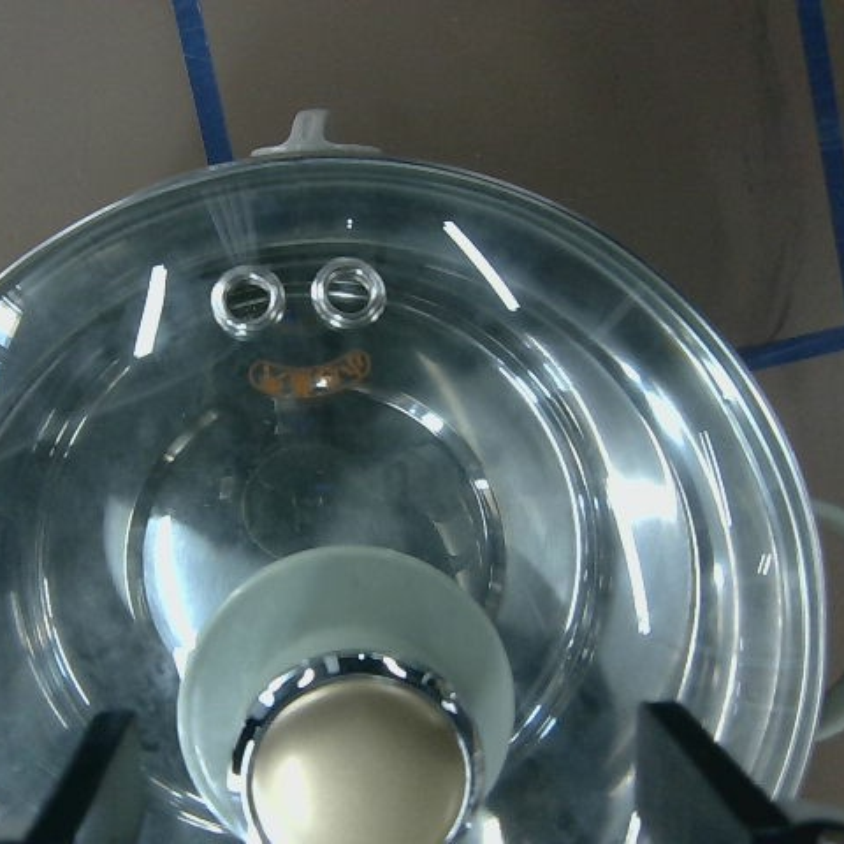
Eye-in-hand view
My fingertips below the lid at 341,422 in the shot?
yes
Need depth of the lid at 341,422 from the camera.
27.2 cm
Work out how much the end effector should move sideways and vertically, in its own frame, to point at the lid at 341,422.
0.5 cm to the left and 4.8 cm up
